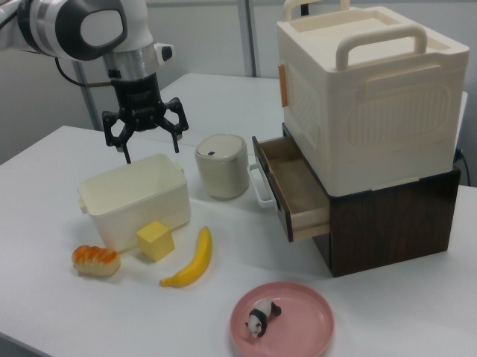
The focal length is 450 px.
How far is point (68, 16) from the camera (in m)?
0.612
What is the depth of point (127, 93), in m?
0.759
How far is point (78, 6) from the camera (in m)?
0.617
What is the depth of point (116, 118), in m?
0.805
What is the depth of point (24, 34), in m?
0.664
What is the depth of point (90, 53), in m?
0.650
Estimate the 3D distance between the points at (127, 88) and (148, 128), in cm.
9.4
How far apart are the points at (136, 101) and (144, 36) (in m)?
0.108
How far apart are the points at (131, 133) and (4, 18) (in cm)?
26.3
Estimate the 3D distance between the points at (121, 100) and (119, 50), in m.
0.093
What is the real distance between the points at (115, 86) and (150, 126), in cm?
9.7
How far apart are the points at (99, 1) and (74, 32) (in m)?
0.060
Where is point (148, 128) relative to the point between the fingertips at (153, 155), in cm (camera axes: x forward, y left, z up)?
-4.4, 0.0, 4.8
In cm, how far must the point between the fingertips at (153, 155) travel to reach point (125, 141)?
6.5
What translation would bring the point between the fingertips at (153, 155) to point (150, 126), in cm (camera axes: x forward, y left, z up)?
-4.4, -0.3, 5.1
